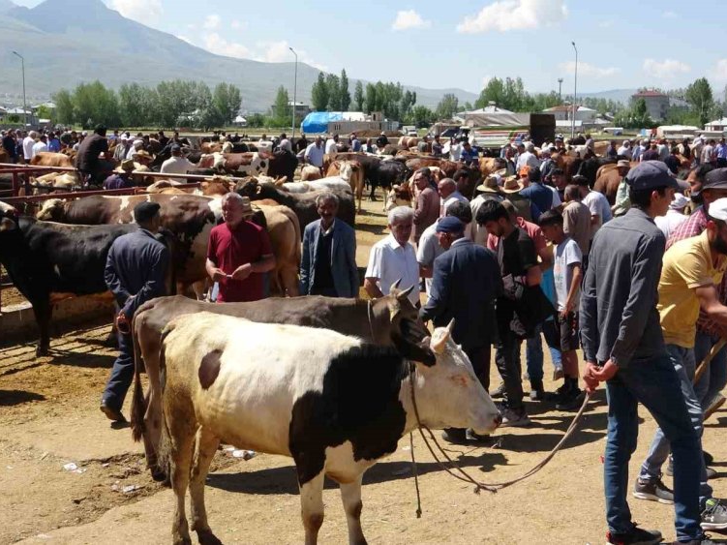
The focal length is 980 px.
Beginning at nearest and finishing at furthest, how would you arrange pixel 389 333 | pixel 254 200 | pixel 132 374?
pixel 389 333
pixel 132 374
pixel 254 200

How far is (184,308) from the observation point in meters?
6.53

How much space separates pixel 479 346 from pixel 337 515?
191 centimetres

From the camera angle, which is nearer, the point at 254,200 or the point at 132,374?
the point at 132,374

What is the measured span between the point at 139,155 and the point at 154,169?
33.6 inches

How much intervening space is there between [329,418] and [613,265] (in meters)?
1.69

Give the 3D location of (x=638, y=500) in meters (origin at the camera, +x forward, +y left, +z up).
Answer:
(6.26, -1.74, -1.45)

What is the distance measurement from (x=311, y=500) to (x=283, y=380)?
2.10 ft

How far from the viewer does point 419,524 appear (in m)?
6.05

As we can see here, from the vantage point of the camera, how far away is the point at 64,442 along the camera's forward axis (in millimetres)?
7914

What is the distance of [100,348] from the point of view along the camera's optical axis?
11.5m

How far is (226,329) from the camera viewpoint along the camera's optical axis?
18.3 ft

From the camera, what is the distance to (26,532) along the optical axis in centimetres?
615

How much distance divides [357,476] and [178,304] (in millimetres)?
2024

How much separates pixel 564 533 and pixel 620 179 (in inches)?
486

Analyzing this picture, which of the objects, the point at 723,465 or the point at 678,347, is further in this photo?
the point at 723,465

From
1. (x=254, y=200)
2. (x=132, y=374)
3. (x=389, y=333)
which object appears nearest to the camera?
(x=389, y=333)

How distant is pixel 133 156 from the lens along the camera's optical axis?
75.1 ft

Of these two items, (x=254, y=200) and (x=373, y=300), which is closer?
(x=373, y=300)

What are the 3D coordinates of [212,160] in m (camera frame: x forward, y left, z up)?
(24.57, 3.82, 2.84)

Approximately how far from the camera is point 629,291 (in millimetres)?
5124

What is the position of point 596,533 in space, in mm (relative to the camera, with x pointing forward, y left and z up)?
(5784, -1366, -1532)

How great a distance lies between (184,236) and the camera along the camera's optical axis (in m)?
11.9
